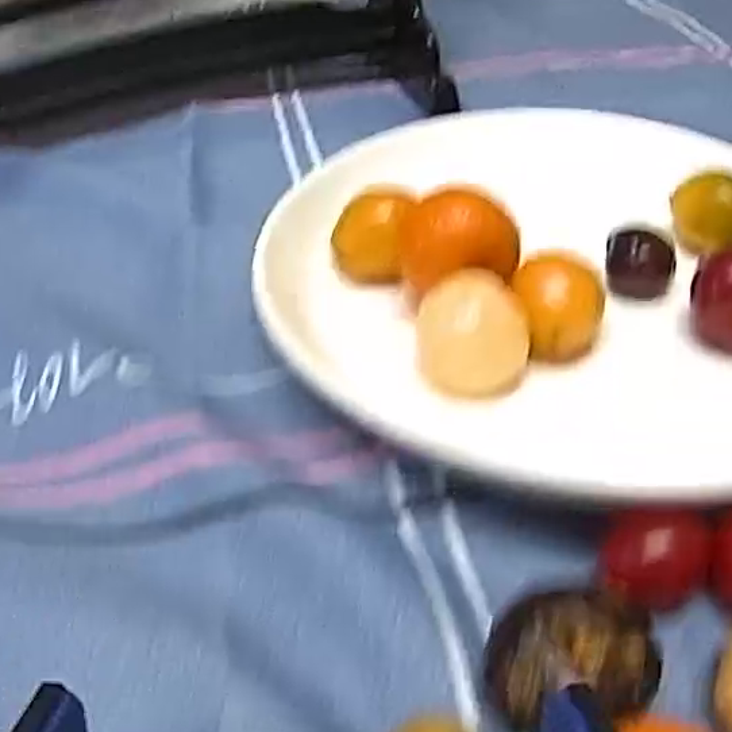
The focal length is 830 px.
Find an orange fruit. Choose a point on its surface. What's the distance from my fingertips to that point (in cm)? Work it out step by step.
Where the fingertips would meet: pixel (309, 694), depth ~ 13.1 cm
Orange fruit: pixel (457, 228), depth ~ 27.1 cm
Forward = object depth - fingertip depth = 27.1 - 13.1 = 14.0 cm
Right of the fingertips ~ 5.0 cm
Down from the fingertips ~ -11.9 cm
Straight-line distance = sqrt(forward**2 + right**2 + down**2) = sqrt(14.0**2 + 5.0**2 + (-11.9)**2) = 19.0 cm
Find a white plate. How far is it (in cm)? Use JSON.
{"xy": [659, 417], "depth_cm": 26.1}
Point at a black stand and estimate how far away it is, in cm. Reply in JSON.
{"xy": [389, 39], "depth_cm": 46.9}
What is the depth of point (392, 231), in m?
0.302
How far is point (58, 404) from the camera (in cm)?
29.5
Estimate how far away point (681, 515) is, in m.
0.211
